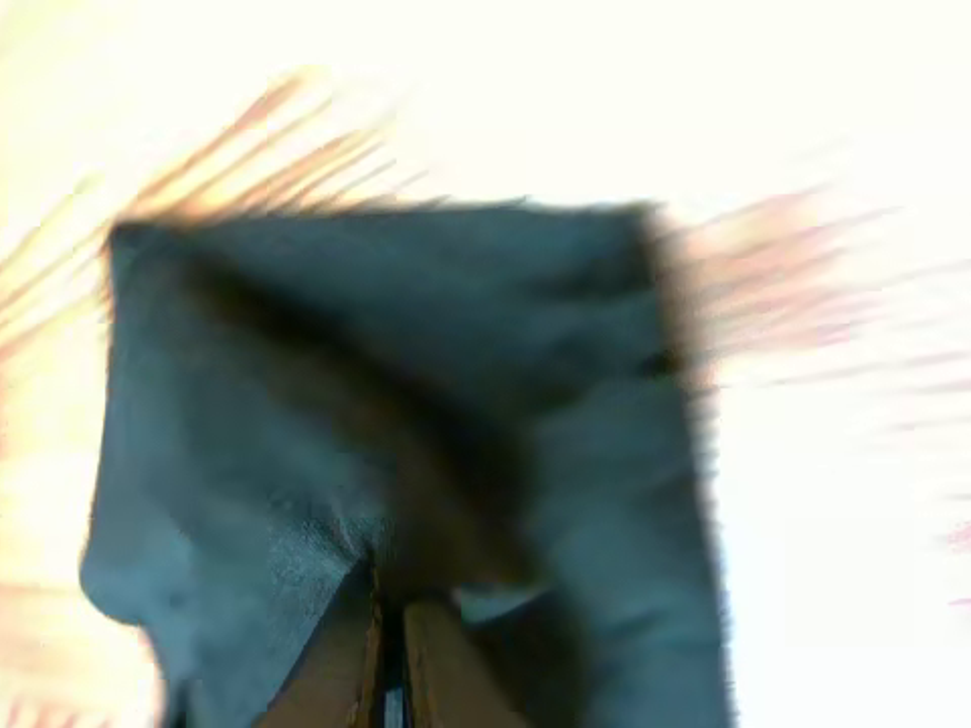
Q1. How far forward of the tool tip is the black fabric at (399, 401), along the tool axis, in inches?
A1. 4.5 inches

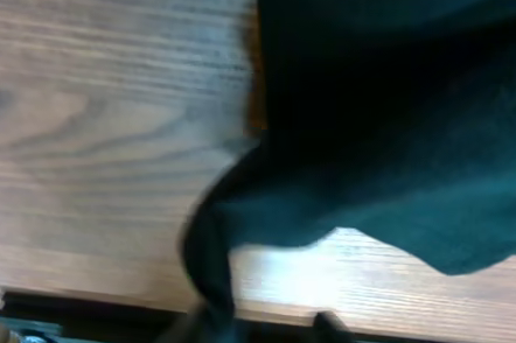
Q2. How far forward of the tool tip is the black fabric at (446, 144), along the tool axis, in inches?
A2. 1.1 inches

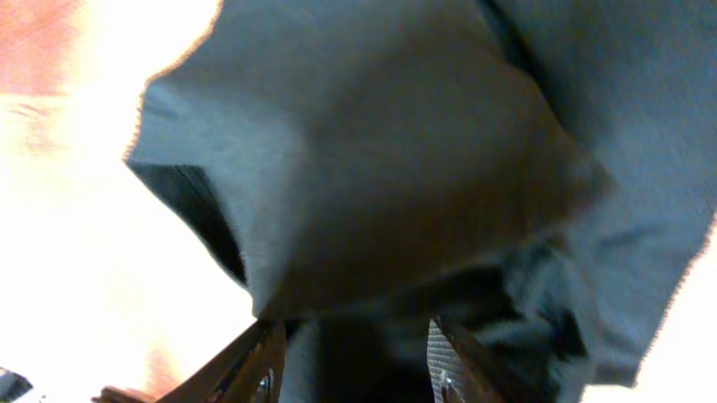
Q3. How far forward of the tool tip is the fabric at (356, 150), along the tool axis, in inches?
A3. 3.8 inches

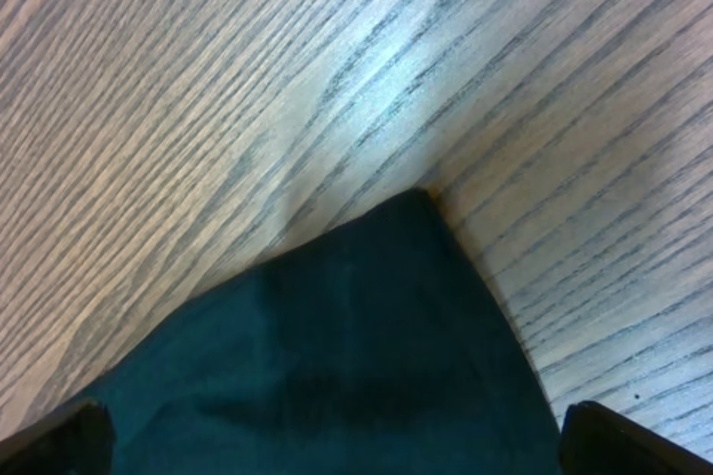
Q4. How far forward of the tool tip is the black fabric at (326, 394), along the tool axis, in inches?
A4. 2.8 inches

